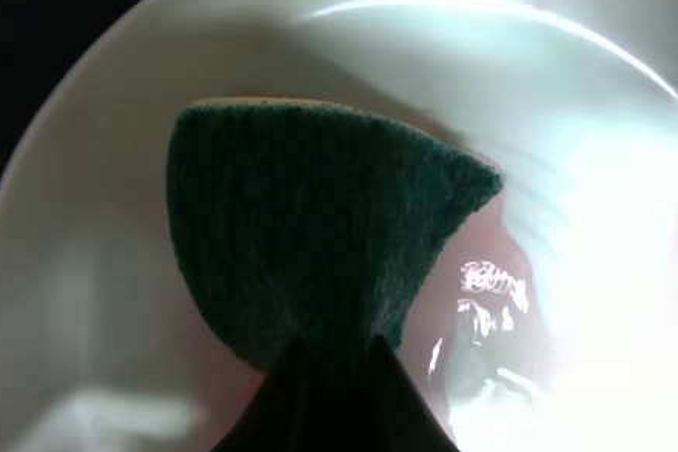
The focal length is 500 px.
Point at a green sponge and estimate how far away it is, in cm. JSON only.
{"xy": [322, 199], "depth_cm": 8.2}
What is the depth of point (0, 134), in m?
0.115
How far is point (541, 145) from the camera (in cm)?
10.5
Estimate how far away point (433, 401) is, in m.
0.107
